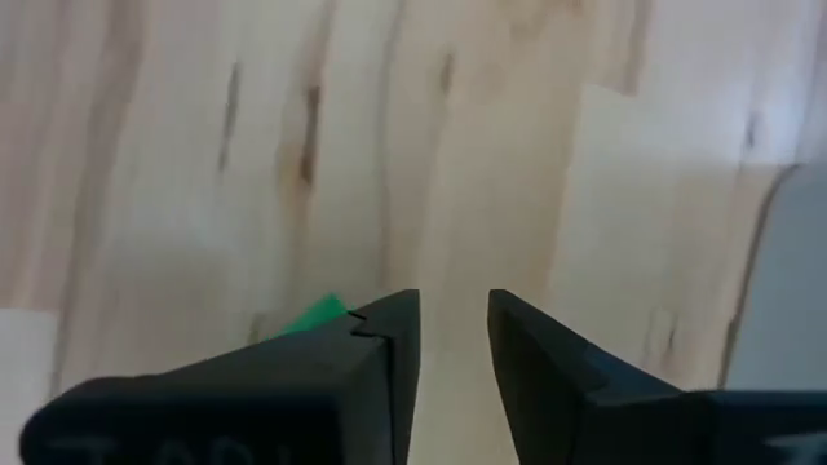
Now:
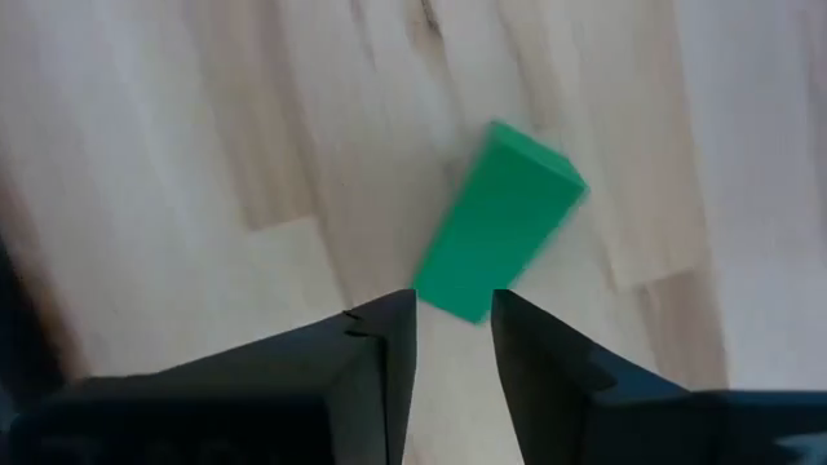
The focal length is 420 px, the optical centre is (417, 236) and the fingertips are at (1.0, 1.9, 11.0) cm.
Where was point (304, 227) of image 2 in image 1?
[39, 320]
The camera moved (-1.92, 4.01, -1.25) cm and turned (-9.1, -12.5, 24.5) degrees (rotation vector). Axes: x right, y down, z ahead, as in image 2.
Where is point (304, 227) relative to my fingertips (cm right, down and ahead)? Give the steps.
Match in image 1: (39, 320)
Lens distortion: small
Without the rotation = (39, 320) rotated by (9.1, 12.5, -24.5) degrees = (229, 353)
Disparity in y = 353 - 227 = 126 px
Pixels from centre = 353 - 236 = 117 px
Depth = (focal length * move down - pixels from centre * move ahead) / disparity = (420 * 4.01 - 117 * (-1.25)) / 126 = (1684.2 - (-146.25)) / 126 = 1830.45 / 126 = 14.5 cm
Right of the camera = (x - centre x) * depth / focal length = (304 - 417) * 14.5 / 420 = -3.9 cm
Down from the camera = (y - centre y) * depth / focal length = (227 - 236) * 14.5 / 420 = -0.3 cm
Offset = (right, down, depth) - fingertips = (-3.9, -0.3, 14.5) - (1.0, 1.9, 11.0) = (-4.9, -2.2, 3.5) cm
Between the fingers? no
